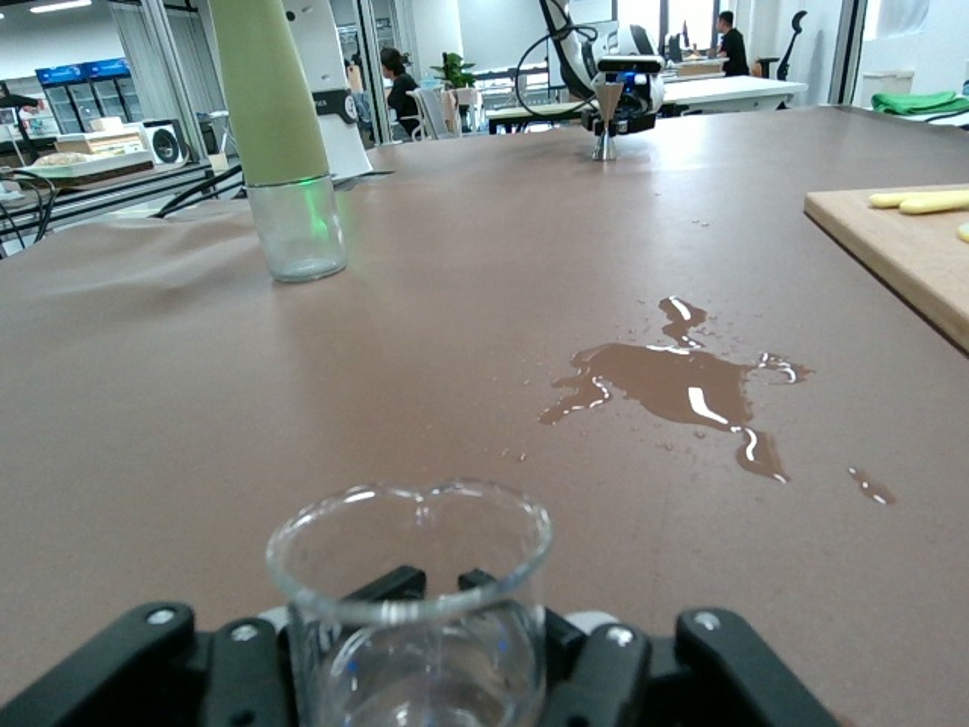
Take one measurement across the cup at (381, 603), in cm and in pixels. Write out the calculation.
True span ≈ 4.9 cm
Edge pixels: (289, 603), (541, 603)
Span in the image = 541 - 289 = 252 px
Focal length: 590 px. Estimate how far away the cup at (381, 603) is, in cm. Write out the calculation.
Distance from the camera = focal length · true span / span in the image = 590 · 4.9 / 252 = 11.5 cm
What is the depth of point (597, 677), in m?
0.102
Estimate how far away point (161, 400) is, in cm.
32.8
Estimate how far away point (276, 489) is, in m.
0.241
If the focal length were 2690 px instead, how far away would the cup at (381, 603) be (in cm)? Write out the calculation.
Distance from the camera = focal length · true span / span in the image = 2690 · 4.9 / 252 = 52.3 cm
